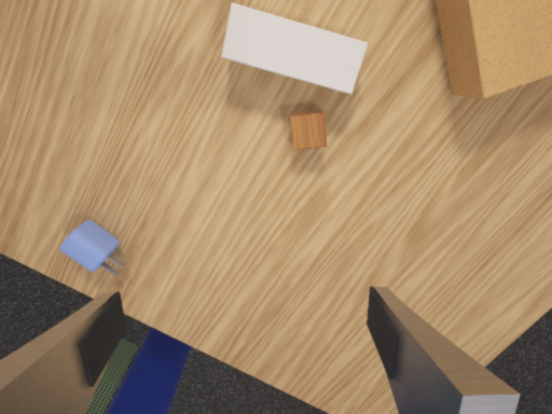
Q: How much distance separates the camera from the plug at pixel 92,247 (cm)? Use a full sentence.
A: The plug at pixel 92,247 appears at a camera distance of 33.5 centimetres.
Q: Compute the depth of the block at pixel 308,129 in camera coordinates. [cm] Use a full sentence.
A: The range from the camera to the block at pixel 308,129 is 29.6 centimetres.
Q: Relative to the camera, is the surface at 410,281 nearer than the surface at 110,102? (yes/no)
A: No.
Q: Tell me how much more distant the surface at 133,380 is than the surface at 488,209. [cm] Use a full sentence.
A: Taking the surface at 488,209 as the reference, the surface at 133,380 is farther away by 21.4 centimetres.
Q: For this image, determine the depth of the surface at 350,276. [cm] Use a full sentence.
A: From the viewpoint of this photo, the surface at 350,276 is 38.1 centimetres away.
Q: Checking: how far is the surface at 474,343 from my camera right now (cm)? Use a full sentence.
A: Seen from the camera, the surface at 474,343 lies at a depth of 40.9 centimetres.
